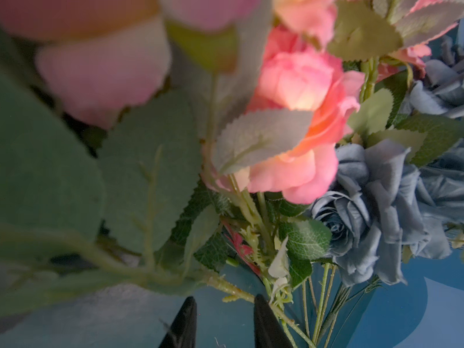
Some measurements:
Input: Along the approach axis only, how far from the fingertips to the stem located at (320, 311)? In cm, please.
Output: Around 10.9 cm
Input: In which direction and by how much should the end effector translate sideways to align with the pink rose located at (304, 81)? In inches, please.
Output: Right 0.8 in
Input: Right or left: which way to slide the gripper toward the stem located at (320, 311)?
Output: Right
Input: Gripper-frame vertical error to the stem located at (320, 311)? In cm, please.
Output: Down 17.9 cm
